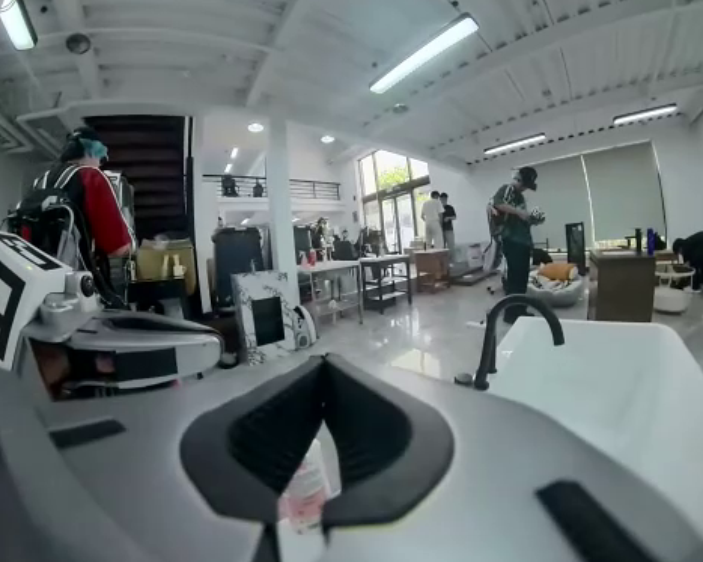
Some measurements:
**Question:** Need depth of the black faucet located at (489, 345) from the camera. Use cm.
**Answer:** Roughly 58.8cm from the viewpoint.

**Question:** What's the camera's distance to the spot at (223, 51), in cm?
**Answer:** 126.2cm or so.

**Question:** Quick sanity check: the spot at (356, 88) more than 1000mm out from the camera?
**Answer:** yep

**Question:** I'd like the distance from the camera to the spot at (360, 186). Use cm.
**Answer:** Around 581.7cm.

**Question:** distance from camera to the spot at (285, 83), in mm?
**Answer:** Around 1960mm.

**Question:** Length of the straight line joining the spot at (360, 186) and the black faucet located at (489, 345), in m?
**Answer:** About 5.909m, straight-line.

